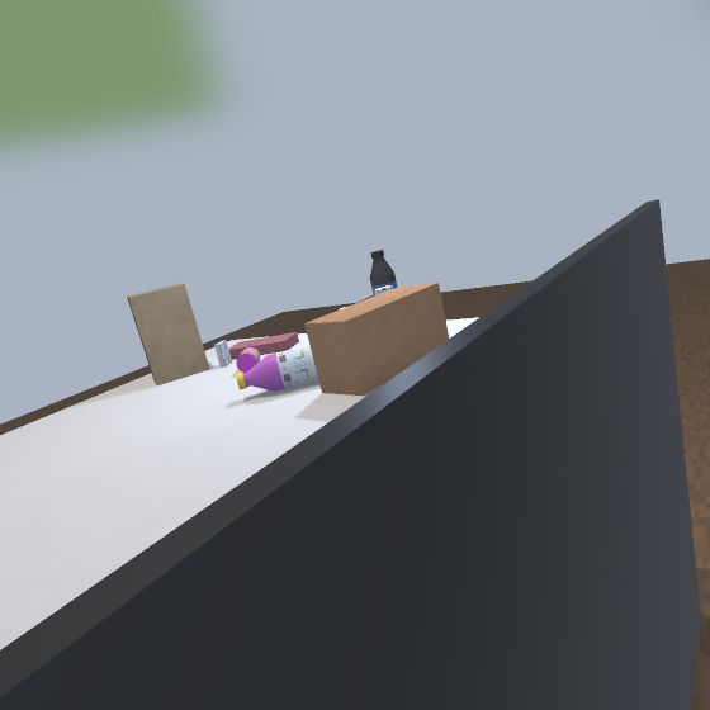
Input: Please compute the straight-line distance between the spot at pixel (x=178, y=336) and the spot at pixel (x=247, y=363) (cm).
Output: Approx. 21.6 cm.
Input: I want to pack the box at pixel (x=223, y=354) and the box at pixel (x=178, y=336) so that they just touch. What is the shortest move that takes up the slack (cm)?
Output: Approx. 2.9 cm.
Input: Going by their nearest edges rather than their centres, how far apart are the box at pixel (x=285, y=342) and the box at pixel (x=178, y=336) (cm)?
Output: Approx. 5.2 cm.
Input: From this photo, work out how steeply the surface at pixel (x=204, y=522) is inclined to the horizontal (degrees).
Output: Approx. 0 degrees.
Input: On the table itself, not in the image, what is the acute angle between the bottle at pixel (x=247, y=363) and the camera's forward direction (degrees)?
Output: Approx. 2 degrees.
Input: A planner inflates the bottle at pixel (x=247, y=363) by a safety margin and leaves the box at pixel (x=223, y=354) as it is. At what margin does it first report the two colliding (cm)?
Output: Approx. 7.0 cm.
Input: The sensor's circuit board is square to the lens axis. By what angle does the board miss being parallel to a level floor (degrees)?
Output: Approx. 77 degrees.
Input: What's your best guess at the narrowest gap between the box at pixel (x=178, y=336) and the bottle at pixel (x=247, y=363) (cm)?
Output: Approx. 11.2 cm.
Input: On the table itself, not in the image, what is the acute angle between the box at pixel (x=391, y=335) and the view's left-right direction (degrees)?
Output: Approx. 47 degrees.
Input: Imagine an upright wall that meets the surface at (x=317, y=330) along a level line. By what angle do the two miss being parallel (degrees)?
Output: Approx. 1 degree.
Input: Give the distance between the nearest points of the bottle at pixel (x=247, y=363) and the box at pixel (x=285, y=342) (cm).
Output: Approx. 7.0 cm.
